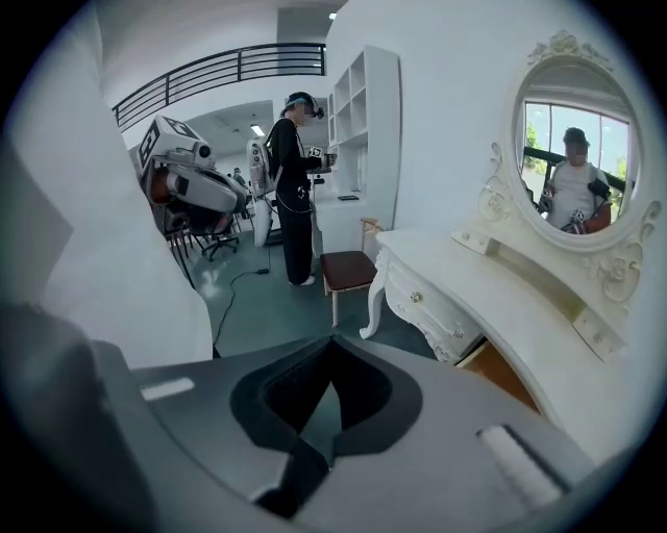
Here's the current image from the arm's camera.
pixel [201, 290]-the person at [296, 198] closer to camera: the person at [296, 198]
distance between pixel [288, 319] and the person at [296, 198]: 2.9 feet
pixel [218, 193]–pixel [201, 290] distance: 5.9 feet
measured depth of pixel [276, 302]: 4.2 feet
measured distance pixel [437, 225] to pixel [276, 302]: 4.3 feet
